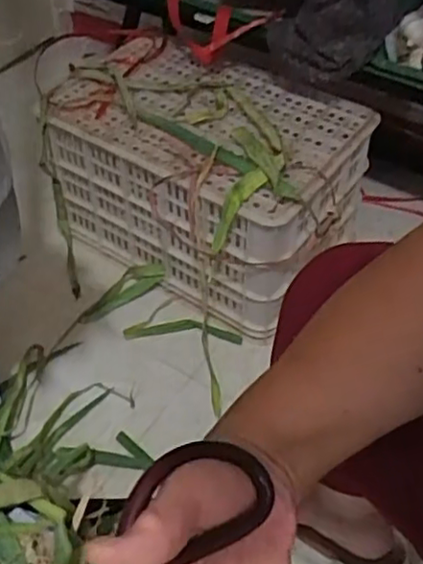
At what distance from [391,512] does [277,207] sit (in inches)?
16.10

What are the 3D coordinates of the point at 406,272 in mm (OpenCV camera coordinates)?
(120, -6, 401)

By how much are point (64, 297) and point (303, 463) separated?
0.763 metres

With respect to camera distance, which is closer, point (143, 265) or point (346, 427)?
point (346, 427)

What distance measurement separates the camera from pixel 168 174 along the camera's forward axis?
2.748 ft

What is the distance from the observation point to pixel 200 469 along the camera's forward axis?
12.33 inches

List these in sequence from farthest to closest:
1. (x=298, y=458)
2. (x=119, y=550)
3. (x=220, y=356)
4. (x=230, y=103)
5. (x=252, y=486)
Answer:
(x=220, y=356), (x=230, y=103), (x=298, y=458), (x=252, y=486), (x=119, y=550)

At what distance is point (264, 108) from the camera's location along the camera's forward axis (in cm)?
89.4

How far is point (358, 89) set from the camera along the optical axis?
848mm

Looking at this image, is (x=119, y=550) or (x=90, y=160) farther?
(x=90, y=160)

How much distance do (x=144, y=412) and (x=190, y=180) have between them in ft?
1.167

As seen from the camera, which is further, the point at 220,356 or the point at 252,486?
the point at 220,356

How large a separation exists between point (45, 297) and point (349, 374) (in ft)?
2.542

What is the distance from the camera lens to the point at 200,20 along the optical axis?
2.742 ft

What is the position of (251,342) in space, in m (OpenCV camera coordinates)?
(0.062, 0.094, 1.013)

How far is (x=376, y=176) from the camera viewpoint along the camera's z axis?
103.8 cm

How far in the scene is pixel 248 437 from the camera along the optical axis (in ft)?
1.149

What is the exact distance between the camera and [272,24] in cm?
81.9

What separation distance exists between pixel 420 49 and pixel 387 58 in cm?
4.3

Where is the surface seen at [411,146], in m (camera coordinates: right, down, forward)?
(0.310, -0.210, 1.001)

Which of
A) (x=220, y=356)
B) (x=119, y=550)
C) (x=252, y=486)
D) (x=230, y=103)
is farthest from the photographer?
(x=220, y=356)

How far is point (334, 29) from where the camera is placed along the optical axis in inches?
31.09

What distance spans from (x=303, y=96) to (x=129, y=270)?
38.3cm
